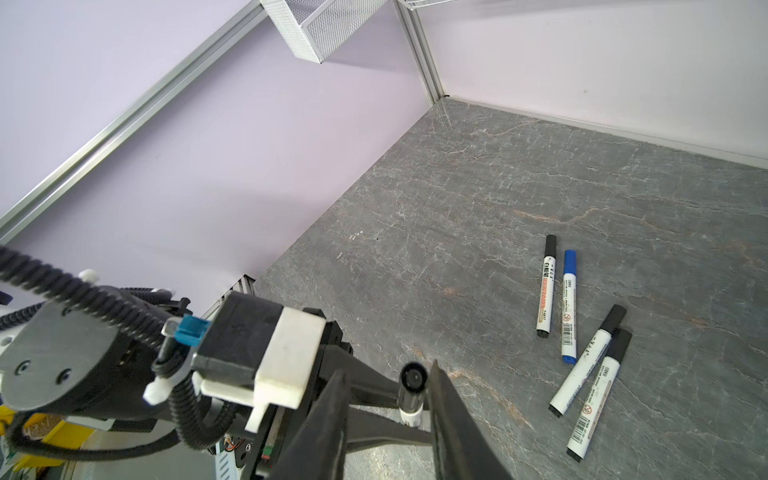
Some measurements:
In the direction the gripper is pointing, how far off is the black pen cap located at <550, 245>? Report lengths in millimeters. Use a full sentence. To be level with the black pen cap located at <550, 245>, the gripper must still advance 270 mm.
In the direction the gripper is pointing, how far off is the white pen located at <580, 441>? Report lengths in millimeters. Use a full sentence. To be level with the white pen located at <580, 441>, the gripper must still advance 87 mm.
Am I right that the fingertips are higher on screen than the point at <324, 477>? Yes.
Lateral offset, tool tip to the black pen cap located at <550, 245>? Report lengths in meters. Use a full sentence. The left/right displacement of the black pen cap located at <550, 245> relative to the tool tip is 0.234 m right.
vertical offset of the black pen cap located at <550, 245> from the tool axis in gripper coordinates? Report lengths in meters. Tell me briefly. Move the gripper 0.103 m down.
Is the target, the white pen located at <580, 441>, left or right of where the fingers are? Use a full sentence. From the hand's current position, the white pen located at <580, 441> is to the right.
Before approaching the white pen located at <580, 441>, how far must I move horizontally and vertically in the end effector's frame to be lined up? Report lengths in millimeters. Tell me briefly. Shift 192 mm right and 207 mm down.
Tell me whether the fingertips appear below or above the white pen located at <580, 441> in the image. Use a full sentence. In the image, the fingertips are above the white pen located at <580, 441>.
